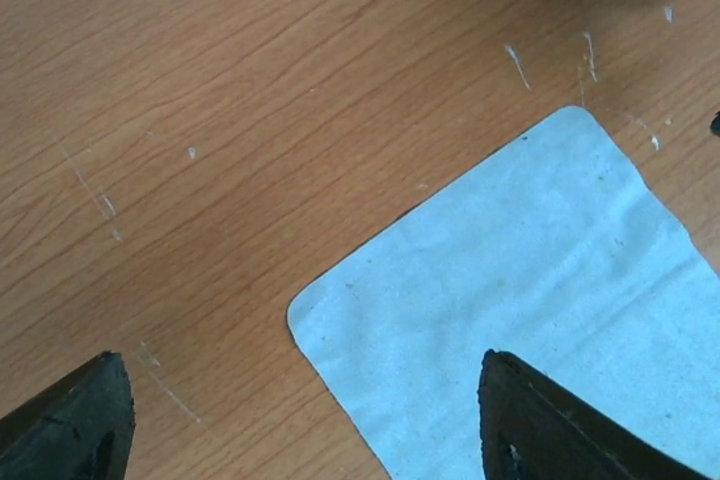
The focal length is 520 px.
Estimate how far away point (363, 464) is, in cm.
17.4
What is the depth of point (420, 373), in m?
0.179
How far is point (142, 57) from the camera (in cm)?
19.7
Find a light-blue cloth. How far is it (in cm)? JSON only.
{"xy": [550, 259], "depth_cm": 18.7}
